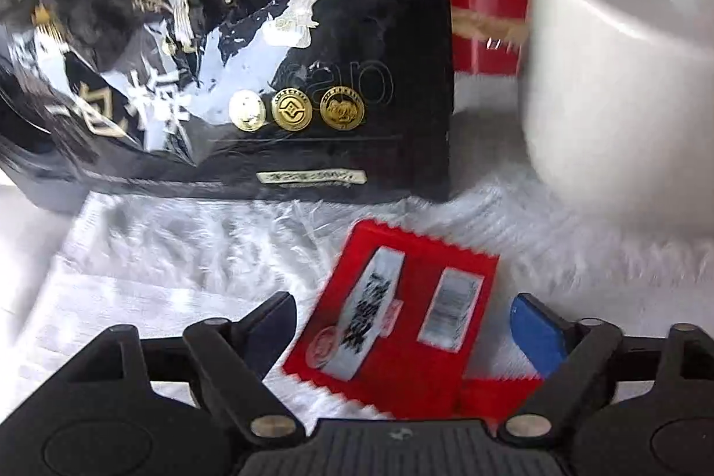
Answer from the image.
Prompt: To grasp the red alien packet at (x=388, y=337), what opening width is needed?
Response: ~0.060 m

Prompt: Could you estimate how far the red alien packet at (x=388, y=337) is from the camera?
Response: ~0.149 m

